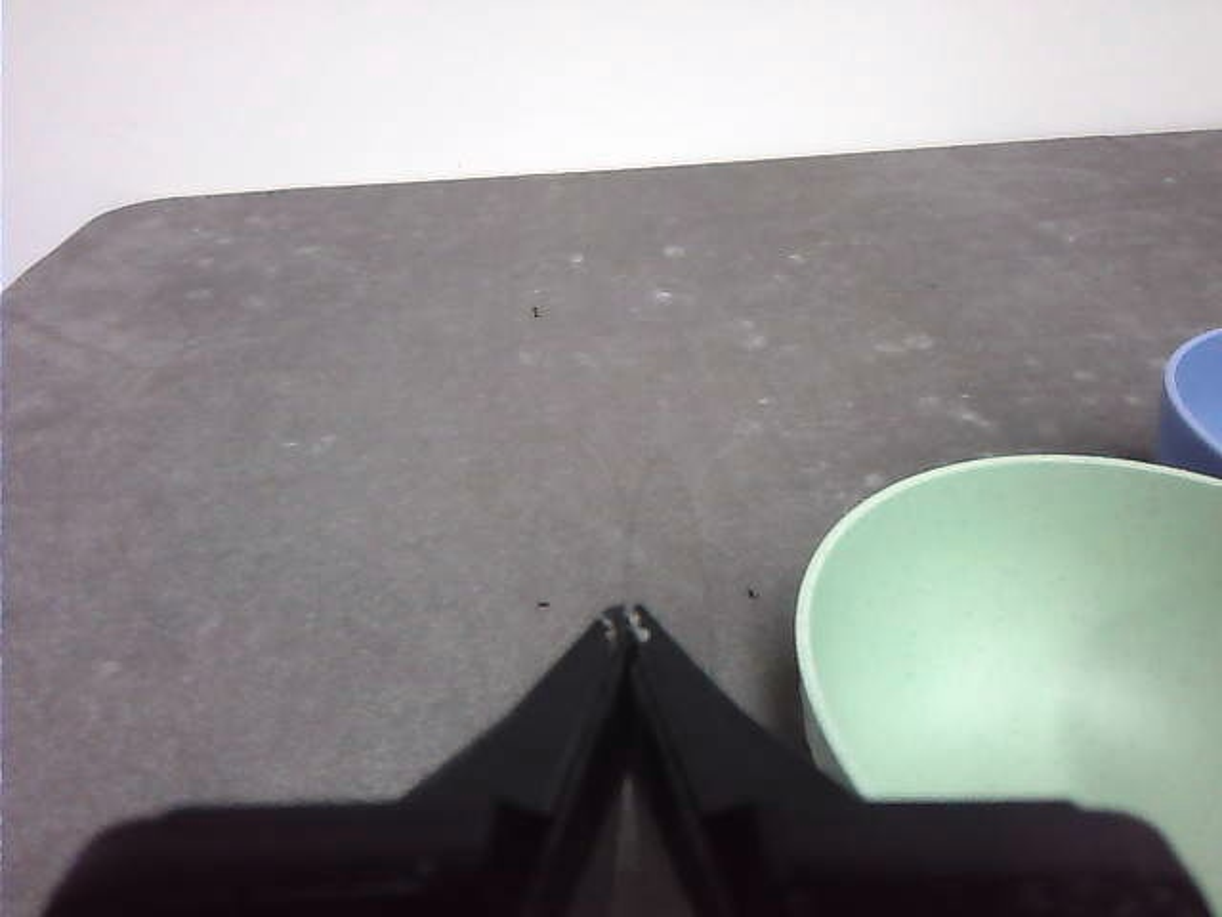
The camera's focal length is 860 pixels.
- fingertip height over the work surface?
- About 12.2 centimetres.
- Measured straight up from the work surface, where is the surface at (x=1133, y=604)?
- About 4.1 centimetres.
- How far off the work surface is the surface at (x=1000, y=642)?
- About 2.7 centimetres.
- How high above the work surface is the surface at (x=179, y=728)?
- About 0.0 centimetres.
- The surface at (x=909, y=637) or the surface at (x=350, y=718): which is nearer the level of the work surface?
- The surface at (x=350, y=718).
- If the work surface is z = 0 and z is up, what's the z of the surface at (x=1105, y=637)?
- About 3.1 centimetres.
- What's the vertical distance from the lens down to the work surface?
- About 21.8 centimetres.
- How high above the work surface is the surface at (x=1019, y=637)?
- About 2.8 centimetres.
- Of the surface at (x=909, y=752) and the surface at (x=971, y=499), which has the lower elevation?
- The surface at (x=909, y=752).
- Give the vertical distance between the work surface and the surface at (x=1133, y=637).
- About 3.3 centimetres.
